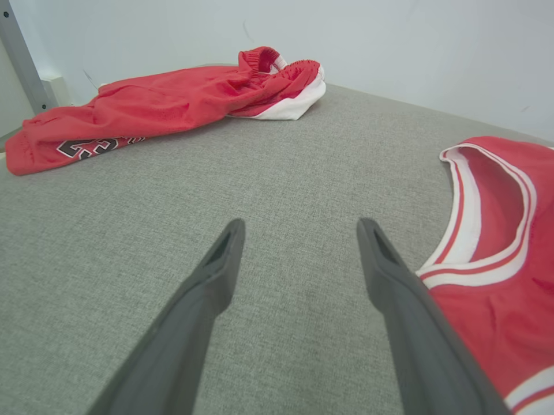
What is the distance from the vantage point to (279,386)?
0.450 feet

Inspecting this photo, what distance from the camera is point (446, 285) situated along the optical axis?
158mm

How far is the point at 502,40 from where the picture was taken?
0.468m

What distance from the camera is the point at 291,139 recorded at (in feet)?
0.899

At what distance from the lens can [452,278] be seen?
0.534ft

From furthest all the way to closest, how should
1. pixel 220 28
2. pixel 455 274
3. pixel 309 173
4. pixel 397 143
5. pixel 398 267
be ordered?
pixel 220 28, pixel 397 143, pixel 309 173, pixel 455 274, pixel 398 267

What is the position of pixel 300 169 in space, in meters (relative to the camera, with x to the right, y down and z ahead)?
(0.021, -0.032, 0.241)

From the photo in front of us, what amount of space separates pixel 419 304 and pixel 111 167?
24.7 centimetres

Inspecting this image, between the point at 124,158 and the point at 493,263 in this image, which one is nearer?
the point at 493,263

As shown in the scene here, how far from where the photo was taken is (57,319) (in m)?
0.158

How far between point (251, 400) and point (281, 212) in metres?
0.119

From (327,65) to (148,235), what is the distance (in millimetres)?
542

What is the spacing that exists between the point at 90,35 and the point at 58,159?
26.52 inches

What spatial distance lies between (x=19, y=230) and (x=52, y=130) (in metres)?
0.091

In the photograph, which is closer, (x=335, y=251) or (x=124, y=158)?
(x=335, y=251)

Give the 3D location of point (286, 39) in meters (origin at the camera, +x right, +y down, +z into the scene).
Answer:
(0.021, -0.349, 0.587)

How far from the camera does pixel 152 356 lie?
6.2cm

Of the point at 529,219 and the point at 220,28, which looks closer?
the point at 529,219

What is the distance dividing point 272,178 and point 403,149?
145mm

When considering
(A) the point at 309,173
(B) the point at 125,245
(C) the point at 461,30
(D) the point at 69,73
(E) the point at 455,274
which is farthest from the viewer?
(D) the point at 69,73

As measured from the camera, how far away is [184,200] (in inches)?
8.36

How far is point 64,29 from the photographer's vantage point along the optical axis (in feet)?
2.385

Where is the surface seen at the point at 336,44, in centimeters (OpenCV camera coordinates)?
(12.0, -32.8, 56.1)
